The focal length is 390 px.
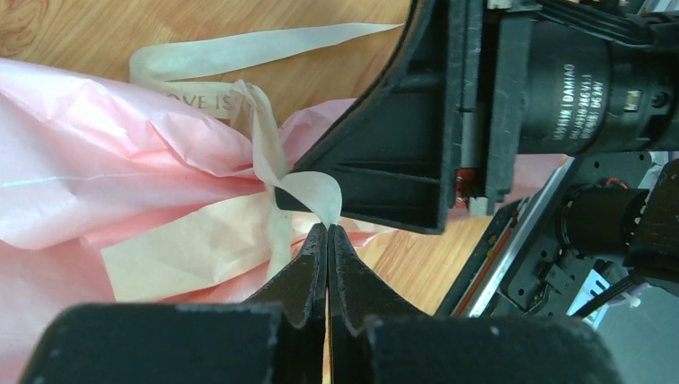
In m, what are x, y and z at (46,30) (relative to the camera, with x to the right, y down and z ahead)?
(-0.189, -0.105, 0.242)

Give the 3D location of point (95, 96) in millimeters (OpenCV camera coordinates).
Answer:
(-121, -48, 188)

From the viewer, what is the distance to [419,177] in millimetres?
159

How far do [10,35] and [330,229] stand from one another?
253 millimetres

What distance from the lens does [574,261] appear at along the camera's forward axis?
35.9cm

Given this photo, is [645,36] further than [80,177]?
No

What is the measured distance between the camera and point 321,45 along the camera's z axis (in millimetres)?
293

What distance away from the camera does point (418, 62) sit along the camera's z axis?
0.141m

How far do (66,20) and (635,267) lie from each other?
1.377 ft

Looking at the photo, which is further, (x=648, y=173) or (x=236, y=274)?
(x=648, y=173)

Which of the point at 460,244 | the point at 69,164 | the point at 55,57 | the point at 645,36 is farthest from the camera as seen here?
the point at 460,244

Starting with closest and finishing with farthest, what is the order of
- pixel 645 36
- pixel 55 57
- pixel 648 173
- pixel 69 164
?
pixel 645 36 < pixel 69 164 < pixel 55 57 < pixel 648 173

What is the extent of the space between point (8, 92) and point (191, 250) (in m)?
0.116

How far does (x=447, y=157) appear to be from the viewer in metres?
0.148

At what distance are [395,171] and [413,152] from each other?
0.035 ft

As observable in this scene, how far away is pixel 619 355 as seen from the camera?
0.386 metres

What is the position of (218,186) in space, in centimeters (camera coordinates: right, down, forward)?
(-7.0, -0.3, 22.2)

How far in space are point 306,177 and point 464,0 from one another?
0.092m

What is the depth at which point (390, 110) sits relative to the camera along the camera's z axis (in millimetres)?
155

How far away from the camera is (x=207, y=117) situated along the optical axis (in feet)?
0.701

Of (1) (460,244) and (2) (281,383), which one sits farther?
(1) (460,244)

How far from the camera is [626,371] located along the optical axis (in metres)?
0.389

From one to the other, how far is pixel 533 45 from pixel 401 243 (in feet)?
0.658
